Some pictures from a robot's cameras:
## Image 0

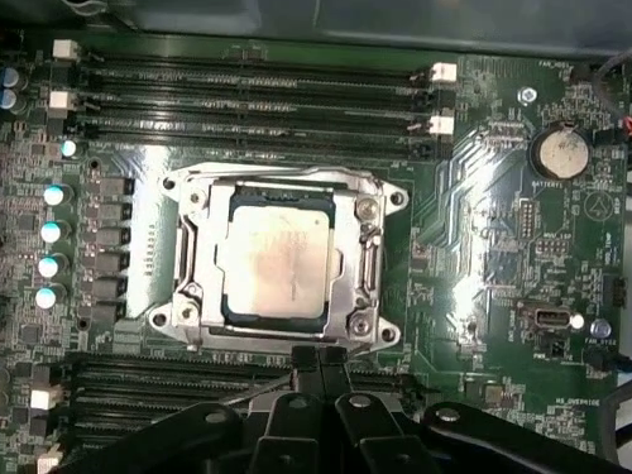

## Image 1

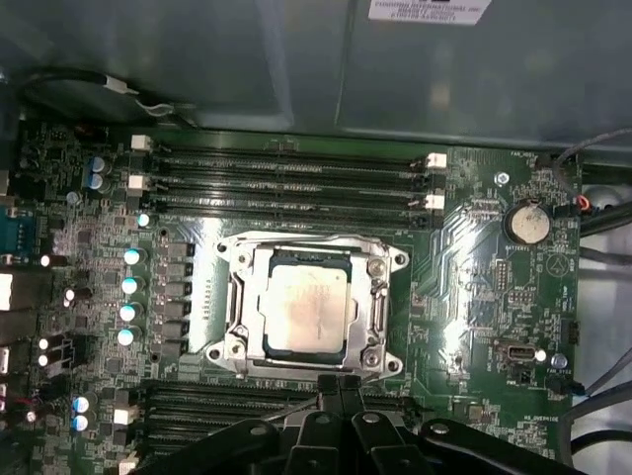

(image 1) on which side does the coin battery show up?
Right
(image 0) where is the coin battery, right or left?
Right
